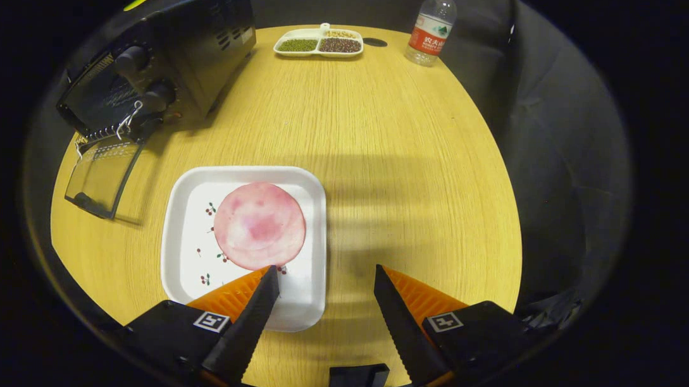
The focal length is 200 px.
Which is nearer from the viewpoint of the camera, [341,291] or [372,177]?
[341,291]

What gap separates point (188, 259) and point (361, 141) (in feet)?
0.726

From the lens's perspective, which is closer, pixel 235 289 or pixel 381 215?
pixel 235 289

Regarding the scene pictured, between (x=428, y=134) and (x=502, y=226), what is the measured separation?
0.505 ft

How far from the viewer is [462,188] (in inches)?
7.57

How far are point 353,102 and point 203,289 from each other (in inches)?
11.20

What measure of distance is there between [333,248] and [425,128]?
18.7 centimetres

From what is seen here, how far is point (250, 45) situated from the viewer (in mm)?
228

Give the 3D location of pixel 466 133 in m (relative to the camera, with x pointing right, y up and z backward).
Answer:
(0.165, 0.089, -0.226)

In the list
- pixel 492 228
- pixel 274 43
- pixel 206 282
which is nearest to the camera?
pixel 206 282

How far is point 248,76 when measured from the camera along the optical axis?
0.788 ft

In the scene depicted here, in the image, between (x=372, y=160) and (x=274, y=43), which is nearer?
(x=372, y=160)

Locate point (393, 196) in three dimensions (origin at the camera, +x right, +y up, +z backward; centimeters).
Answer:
(4.5, -0.4, -18.3)

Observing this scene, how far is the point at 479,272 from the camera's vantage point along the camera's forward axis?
0.508ft

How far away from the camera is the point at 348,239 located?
0.543 feet

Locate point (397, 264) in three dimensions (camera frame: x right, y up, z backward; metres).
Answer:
(0.045, -0.069, -0.159)

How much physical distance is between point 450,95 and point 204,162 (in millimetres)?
365

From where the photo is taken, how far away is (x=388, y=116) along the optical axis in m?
0.223

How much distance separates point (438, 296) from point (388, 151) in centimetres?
16.0

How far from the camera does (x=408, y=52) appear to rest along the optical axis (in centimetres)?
28.3

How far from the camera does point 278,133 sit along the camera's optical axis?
197 mm

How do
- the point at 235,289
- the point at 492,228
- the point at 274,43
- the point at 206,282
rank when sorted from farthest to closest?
the point at 274,43 > the point at 492,228 > the point at 206,282 > the point at 235,289

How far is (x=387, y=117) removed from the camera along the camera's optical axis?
0.728 feet
